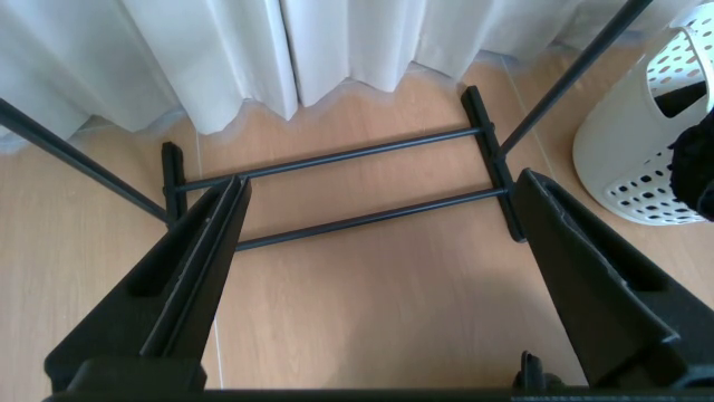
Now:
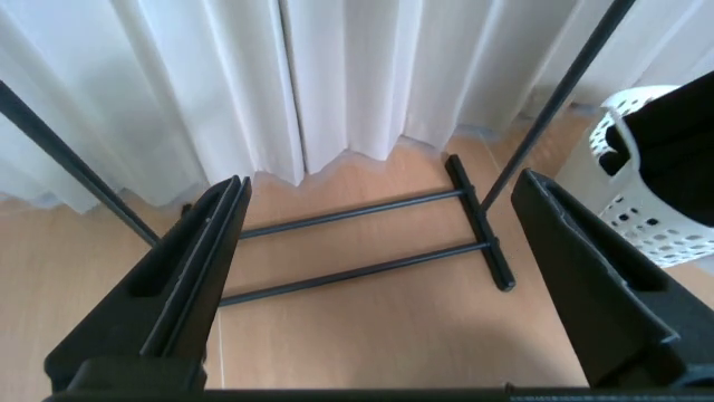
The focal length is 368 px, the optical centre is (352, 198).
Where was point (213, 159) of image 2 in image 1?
[191, 89]
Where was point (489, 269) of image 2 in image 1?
[504, 218]
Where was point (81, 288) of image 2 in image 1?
[58, 235]
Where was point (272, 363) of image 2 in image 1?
[268, 316]
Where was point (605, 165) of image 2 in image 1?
[662, 104]
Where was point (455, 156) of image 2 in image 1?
[474, 88]
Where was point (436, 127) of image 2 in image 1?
[454, 52]
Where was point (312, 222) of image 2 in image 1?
[310, 163]
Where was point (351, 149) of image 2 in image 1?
[354, 77]
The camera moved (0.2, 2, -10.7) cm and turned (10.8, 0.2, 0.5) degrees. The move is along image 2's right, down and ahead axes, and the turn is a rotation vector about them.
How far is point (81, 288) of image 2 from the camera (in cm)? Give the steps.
Same point in image 1: (58, 235)
Lens distortion: small
Corrected for the turn = (58, 235) rotated by (-10.8, -0.2, -0.5) degrees = (45, 310)
Parallax in x = 45 - 81 = -36 px
Pixels from centre = 45 - 352 = -307 px
Depth = (focal length · move right - pixels from centre · move ahead) / parallax = (368 · 0.2 - (-307) · (-10.7)) / (-36) = (73.6 - 3284.9) / (-36) = -3211.3 / (-36) = 89.2 cm
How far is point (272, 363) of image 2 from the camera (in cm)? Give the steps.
Same point in image 1: (268, 316)
Lens distortion: small
Corrected for the turn = (268, 316) rotated by (-10.8, -0.2, -0.5) degrees = (261, 399)
Parallax in y = 399 - 363 = 36 px
Pixels from centre = 399 - 198 = 201 px
Depth = (focal length · move down - pixels from centre · move ahead) / parallax = (368 · 2 - 201 · (-10.7)) / 36 = (736 - (-2150.7)) / 36 = 2886.7 / 36 = 80.2 cm
